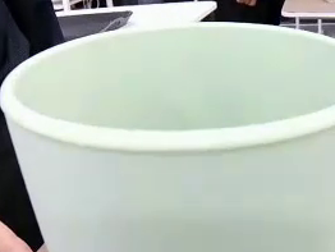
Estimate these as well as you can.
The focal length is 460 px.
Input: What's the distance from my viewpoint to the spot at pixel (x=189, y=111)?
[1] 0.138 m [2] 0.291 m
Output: [1]
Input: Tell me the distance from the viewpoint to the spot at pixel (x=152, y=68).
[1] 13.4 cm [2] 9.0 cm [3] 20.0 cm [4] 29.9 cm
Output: [1]
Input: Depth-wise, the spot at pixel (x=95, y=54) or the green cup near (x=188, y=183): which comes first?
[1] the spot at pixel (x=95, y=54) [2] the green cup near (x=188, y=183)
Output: [2]
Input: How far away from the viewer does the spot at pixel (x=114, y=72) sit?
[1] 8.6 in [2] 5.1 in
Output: [2]
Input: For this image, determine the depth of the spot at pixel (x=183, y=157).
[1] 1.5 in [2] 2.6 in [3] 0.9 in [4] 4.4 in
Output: [2]
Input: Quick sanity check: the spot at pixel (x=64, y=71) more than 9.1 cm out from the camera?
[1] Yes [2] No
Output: [1]
